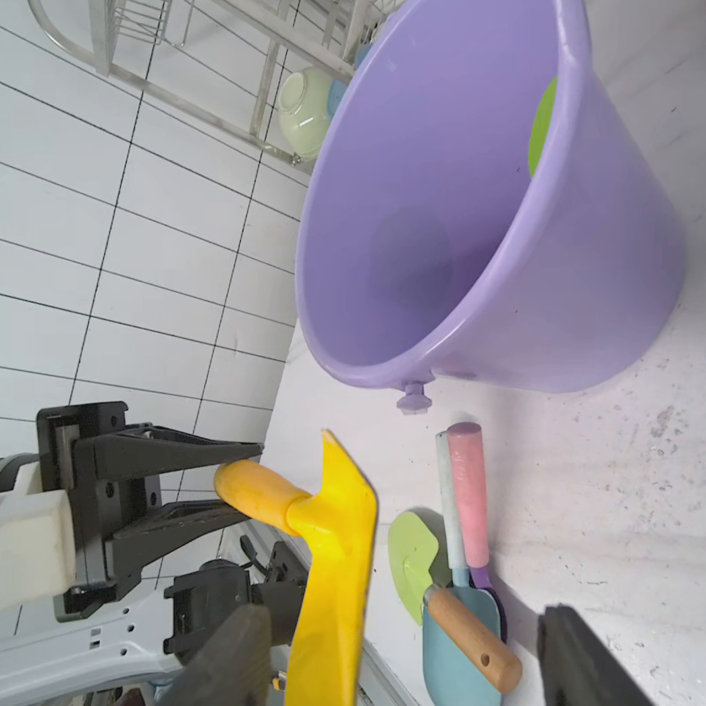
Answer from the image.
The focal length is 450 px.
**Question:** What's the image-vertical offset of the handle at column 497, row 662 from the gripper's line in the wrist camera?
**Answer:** Down by 0.199 m.

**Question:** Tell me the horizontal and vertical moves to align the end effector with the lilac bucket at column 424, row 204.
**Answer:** Right by 0.013 m, up by 0.039 m.

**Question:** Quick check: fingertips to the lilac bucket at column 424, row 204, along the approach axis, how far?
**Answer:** ~0.304 m.

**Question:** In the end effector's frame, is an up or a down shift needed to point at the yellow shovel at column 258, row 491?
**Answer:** Down.

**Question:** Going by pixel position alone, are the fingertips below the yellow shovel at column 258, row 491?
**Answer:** Yes.

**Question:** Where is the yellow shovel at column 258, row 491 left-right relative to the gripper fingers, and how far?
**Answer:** Left by 0.069 m.

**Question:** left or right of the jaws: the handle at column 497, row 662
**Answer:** Right.

